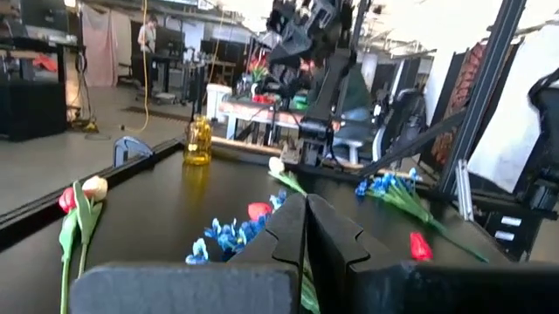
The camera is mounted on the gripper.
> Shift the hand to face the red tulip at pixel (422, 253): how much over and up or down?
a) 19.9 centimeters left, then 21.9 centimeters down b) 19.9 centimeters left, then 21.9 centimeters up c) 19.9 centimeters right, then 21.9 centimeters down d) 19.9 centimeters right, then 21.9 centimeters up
c) 19.9 centimeters right, then 21.9 centimeters down
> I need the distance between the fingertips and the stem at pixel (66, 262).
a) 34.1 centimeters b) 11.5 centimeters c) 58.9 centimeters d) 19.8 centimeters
a) 34.1 centimeters
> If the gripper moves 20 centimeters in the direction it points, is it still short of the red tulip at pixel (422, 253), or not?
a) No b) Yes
b) Yes
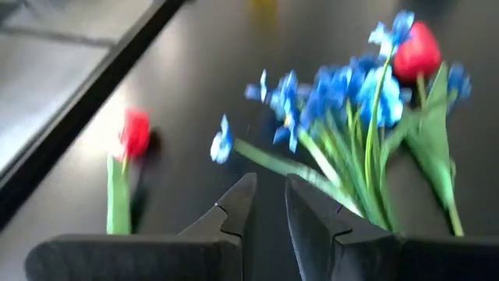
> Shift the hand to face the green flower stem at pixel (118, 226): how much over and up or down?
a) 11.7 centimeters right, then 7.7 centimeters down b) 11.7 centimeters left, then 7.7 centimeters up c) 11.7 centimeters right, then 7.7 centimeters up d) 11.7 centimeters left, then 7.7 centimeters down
d) 11.7 centimeters left, then 7.7 centimeters down
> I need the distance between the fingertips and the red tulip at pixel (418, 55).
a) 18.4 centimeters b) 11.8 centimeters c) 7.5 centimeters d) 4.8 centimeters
a) 18.4 centimeters
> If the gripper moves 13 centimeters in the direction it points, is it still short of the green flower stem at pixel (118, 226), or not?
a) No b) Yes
a) No
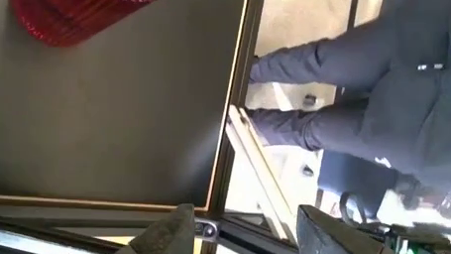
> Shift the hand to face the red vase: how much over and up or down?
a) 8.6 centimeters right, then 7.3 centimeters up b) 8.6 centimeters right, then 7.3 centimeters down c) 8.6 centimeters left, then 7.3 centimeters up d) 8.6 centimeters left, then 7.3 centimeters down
c) 8.6 centimeters left, then 7.3 centimeters up
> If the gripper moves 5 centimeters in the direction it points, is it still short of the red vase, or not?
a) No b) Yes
b) Yes
